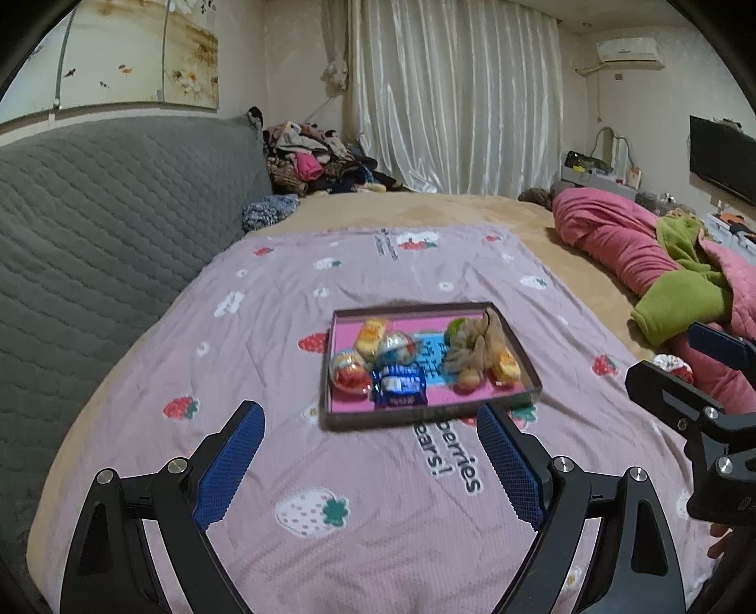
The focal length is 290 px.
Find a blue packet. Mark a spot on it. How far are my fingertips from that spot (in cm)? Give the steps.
Where the fingertips would meet: pixel (373, 399), depth ≈ 13.1 cm
Blue packet: pixel (397, 384), depth ≈ 38.9 cm
Forward = object depth - fingertip depth = 38.9 - 13.1 = 25.8 cm
Right of the fingertips ≈ 3.2 cm
Down from the fingertips ≈ 4.8 cm
Straight-line distance = √(forward² + right² + down²) = √(25.8² + 3.2² + 4.8²) = 26.4 cm
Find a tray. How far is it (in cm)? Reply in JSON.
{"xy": [345, 412], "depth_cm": 35.1}
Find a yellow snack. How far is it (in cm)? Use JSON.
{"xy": [373, 329], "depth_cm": 48.5}
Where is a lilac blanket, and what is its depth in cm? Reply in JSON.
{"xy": [342, 523], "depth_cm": 25.0}
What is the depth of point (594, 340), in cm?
46.6
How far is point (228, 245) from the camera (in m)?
1.04
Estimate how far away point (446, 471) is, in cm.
30.1
